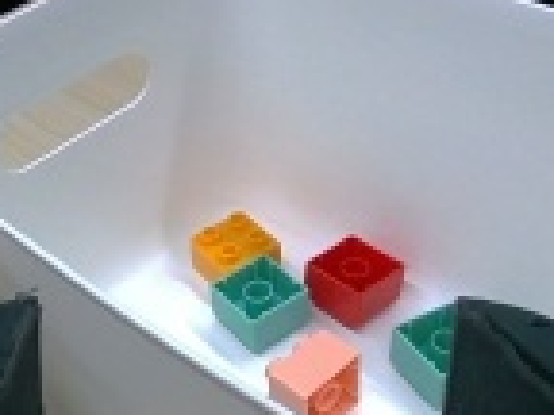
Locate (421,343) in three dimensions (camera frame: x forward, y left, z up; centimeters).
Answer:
(34.9, -5.8, -5.6)

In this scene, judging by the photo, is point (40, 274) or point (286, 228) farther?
point (286, 228)

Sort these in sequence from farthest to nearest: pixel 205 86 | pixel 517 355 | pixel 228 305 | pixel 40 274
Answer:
1. pixel 205 86
2. pixel 228 305
3. pixel 40 274
4. pixel 517 355

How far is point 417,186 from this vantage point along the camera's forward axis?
1.200ft

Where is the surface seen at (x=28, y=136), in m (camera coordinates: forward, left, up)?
(0.513, 0.155, 0.044)

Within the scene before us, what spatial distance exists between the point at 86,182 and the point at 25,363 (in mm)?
291

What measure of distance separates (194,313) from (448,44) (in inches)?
6.32

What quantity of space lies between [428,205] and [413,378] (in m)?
0.073

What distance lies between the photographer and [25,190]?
1.122 ft

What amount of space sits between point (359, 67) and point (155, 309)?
0.464ft

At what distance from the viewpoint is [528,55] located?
0.308 m

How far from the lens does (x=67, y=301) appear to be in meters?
0.215

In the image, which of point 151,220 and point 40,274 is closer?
point 40,274

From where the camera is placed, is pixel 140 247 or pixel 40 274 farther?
pixel 140 247

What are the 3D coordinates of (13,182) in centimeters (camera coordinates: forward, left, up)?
(33.6, 10.8, 1.1)

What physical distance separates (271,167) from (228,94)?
0.041 m

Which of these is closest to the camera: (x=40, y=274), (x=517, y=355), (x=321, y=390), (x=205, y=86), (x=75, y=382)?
(x=517, y=355)

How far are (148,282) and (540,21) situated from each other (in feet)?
0.673

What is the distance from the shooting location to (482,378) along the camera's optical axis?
0.093m

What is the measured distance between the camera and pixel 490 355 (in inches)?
3.59

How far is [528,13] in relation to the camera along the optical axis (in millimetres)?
300

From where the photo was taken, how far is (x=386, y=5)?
0.336m

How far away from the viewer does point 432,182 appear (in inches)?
14.14
